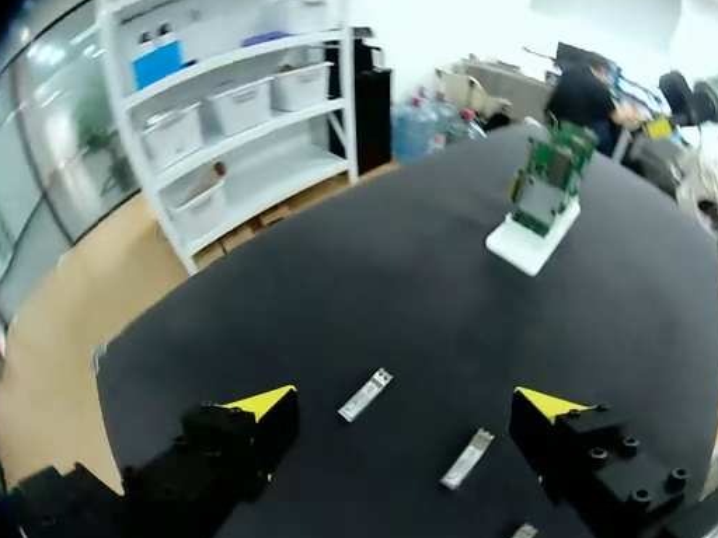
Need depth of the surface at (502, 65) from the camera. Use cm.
~208.4 cm

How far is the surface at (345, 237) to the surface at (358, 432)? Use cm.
~24.3 cm

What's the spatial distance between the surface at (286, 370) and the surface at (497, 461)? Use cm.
~20.5 cm

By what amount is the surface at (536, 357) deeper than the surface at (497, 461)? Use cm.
~6.0 cm

